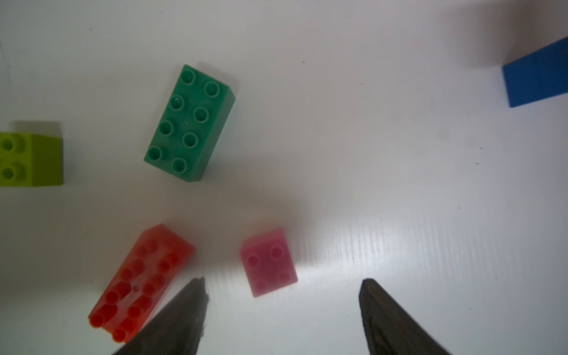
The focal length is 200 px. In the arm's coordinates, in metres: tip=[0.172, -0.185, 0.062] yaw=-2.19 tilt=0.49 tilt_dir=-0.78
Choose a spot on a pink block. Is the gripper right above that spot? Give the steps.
Pink block: pixel (265, 253)
Spot straight below the gripper: (278, 259)
Offset right in the picture ≈ -0.009 m
Offset up in the picture ≈ 0.004 m
Picture right, in the arm's axes = (cos(yaw), sin(yaw)) = (cos(-2.19), sin(-2.19)) = (-0.580, -0.814)
Picture up, in the arm's axes = (-sin(yaw), cos(yaw)) = (0.814, -0.580)
Move = offset right × picture right + offset up × picture up = -0.009 × (-0.580, -0.814) + 0.004 × (0.814, -0.580) = (0.008, 0.005) m
New position = tip + move = (0.172, -0.185) + (0.008, 0.005) = (0.180, -0.180) m
Distance to move = √(0.008² + 0.005²) = 0.009 m
Lined up (within 0.02 m)? 0.009 < 0.02, so yes
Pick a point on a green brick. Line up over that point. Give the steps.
Green brick: pixel (202, 99)
Spot straight below the gripper: (278, 259)
Offset right in the picture ≈ -0.048 m
Offset up in the picture ≈ 0.096 m
Picture right, in the arm's axes = (cos(yaw), sin(yaw)) = (cos(-2.19), sin(-2.19)) = (-0.580, -0.814)
Picture up, in the arm's axes = (-sin(yaw), cos(yaw)) = (0.814, -0.580)
Move = offset right × picture right + offset up × picture up = -0.048 × (-0.580, -0.814) + 0.096 × (0.814, -0.580) = (0.106, -0.017) m
New position = tip + move = (0.172, -0.185) + (0.106, -0.017) = (0.278, -0.202) m
Distance to move = √(0.106² + (-0.017)²) = 0.107 m
Lined up already (within 0.02 m)? 0.107 ≥ 0.02, so no
